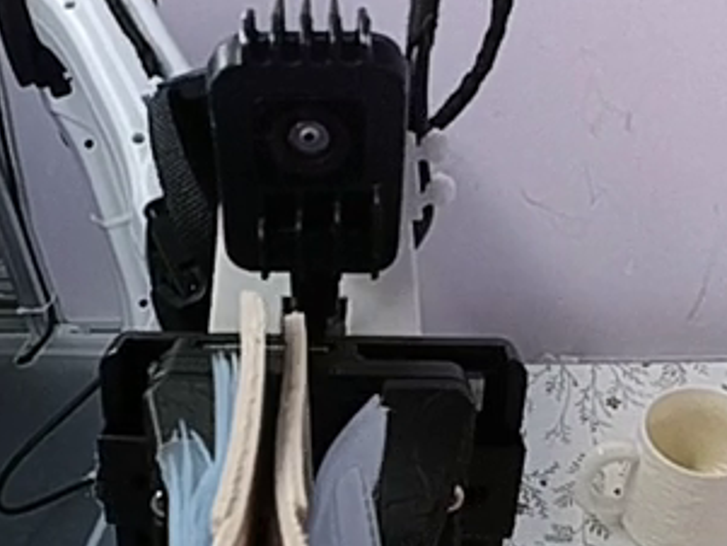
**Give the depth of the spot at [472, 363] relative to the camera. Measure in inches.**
about 7.8 in

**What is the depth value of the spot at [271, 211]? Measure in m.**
about 0.160 m

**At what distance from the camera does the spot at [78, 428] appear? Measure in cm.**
about 70.0 cm

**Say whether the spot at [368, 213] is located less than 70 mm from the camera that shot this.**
no

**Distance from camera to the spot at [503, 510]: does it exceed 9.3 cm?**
yes

